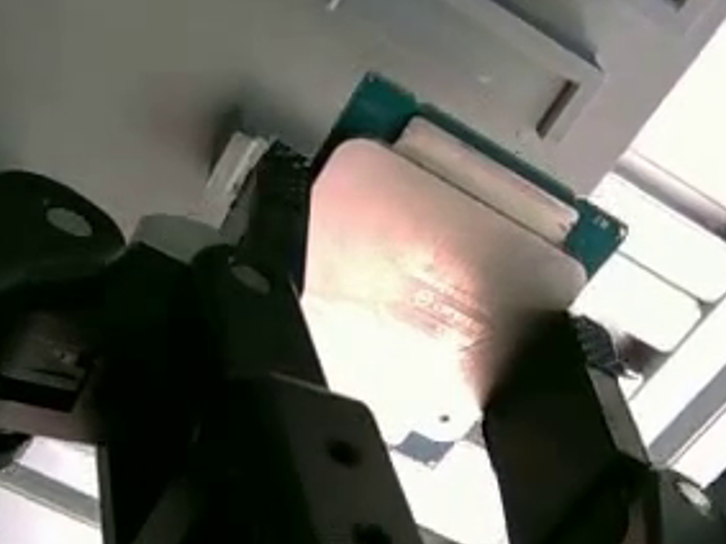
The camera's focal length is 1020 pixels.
| more remote of the spot at (157, 198) and the cpu @ (429, 283) | the spot at (157, 198) |
| Distance (the spot at (670, 522), the cpu @ (429, 283)) | 5.2 cm |
| camera-to-spot at (432, 265) distance | 14.6 cm |
| distance from the spot at (386, 324) to the spot at (432, 265) | 1.2 cm |
| the spot at (306, 85) z-depth | 21.7 cm |
| farther of the spot at (670, 522) and the spot at (611, 60) | the spot at (611, 60) |
